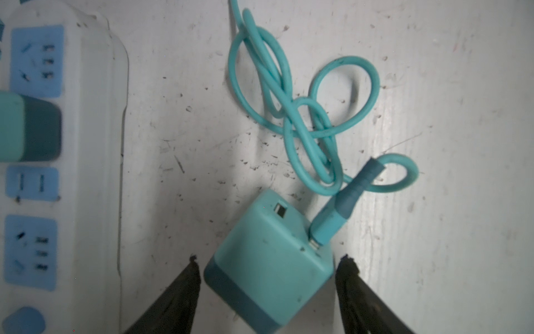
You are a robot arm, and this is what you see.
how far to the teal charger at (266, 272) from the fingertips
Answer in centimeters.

2.3

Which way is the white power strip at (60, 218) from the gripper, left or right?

left

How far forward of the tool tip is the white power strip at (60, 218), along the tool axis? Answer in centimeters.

1.1

